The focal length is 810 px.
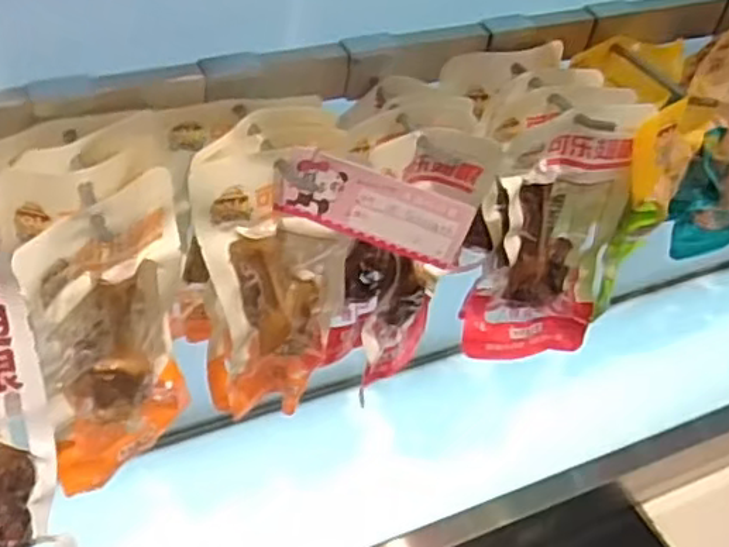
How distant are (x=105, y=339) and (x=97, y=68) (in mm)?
143

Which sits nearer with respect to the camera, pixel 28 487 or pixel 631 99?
pixel 28 487

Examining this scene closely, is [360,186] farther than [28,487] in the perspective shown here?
Yes

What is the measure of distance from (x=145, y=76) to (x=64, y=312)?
13.7 centimetres

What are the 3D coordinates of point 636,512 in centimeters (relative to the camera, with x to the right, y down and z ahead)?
(26.2, 23.1, 79.4)

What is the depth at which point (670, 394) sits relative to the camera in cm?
81.0

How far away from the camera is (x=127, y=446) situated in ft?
1.565

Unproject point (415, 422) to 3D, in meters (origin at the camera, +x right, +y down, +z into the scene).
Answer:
(0.048, 0.140, 0.766)

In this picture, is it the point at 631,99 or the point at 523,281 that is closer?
the point at 631,99

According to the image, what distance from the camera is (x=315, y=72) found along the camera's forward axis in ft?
1.552

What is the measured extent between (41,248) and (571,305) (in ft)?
1.197

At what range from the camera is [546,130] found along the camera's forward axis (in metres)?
0.479

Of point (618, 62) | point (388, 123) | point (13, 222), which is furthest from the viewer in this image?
point (618, 62)

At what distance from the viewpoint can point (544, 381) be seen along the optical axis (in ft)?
2.640

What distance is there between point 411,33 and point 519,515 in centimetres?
42.2

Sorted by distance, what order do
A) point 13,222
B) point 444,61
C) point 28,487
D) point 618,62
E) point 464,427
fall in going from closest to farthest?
point 28,487 < point 13,222 < point 444,61 < point 618,62 < point 464,427

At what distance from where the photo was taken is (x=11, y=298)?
33.8 centimetres

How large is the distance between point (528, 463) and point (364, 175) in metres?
0.389

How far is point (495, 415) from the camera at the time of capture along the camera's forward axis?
770mm

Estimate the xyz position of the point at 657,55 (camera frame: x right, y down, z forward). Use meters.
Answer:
(0.202, -0.151, 0.569)

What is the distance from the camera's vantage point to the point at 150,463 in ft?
2.266

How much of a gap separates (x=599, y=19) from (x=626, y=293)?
1.394 feet

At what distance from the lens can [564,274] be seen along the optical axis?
1.815 feet
